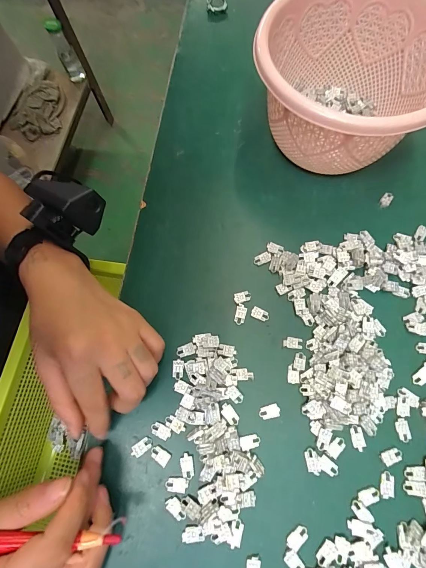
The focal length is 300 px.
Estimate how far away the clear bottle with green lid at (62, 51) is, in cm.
92.7
